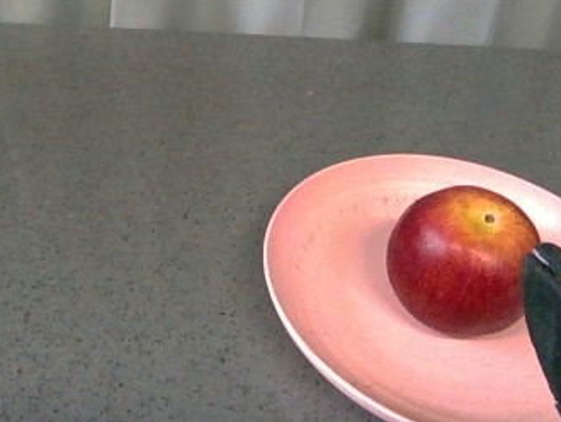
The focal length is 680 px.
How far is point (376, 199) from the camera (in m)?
0.48
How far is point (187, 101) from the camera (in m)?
0.62
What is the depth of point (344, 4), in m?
0.72
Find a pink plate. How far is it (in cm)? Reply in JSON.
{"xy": [451, 392], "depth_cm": 35.1}
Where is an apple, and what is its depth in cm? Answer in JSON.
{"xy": [459, 245], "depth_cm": 35.1}
